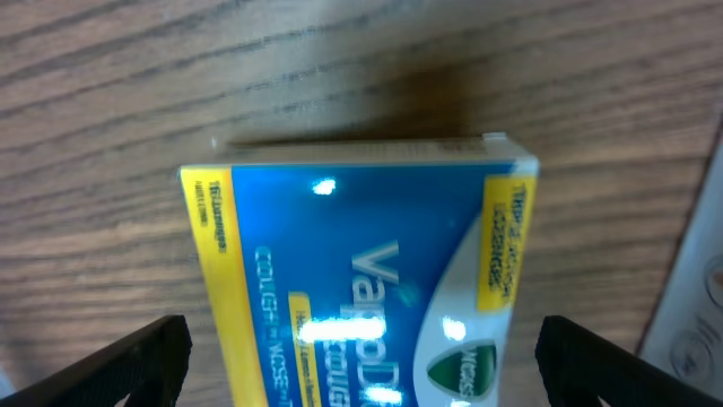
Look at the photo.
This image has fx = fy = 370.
Query: what's the in-plane offset to the box seen at column 359, row 236 from the tool tip's line
(A) right: 1 millimeter, up: 28 millimeters
(B) right: 1 millimeter, down: 28 millimeters
Result: (A) right: 1 millimeter, up: 28 millimeters
